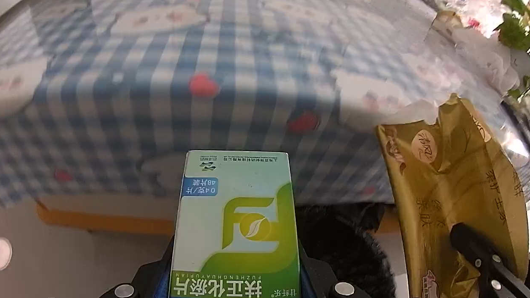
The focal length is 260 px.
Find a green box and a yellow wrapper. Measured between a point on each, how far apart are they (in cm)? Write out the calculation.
Green box: pixel (236, 246), depth ~ 9.5 cm
Yellow wrapper: pixel (450, 173), depth ~ 14.9 cm
Difference across the image ~ 16.9 cm
Depth difference = 14.9 - 9.5 = 5.4 cm
Total distance = sqrt(difference across the image**2 + depth difference**2) = sqrt(16.9**2 + 5.4**2) = 17.7 cm
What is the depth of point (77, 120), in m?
0.181
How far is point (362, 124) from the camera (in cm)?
19.3
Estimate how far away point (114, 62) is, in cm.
17.9
